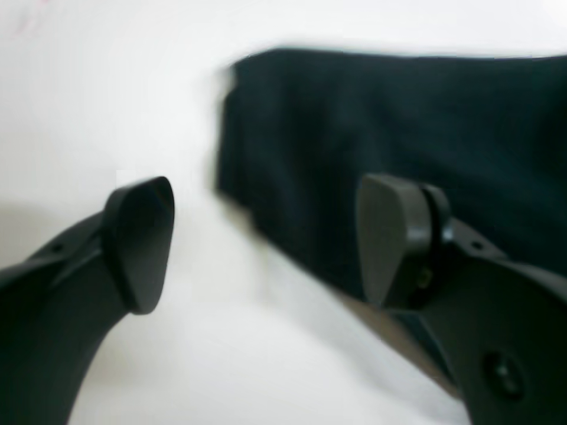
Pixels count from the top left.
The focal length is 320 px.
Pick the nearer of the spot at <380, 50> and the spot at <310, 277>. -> The spot at <310, 277> is nearer.
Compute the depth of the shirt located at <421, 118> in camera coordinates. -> About 0.216 metres.
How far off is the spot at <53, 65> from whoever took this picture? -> The spot at <53, 65> sits about 0.229 metres away.
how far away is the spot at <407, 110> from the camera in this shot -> 0.217 metres from the camera.
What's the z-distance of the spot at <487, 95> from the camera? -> That's 0.218 metres.
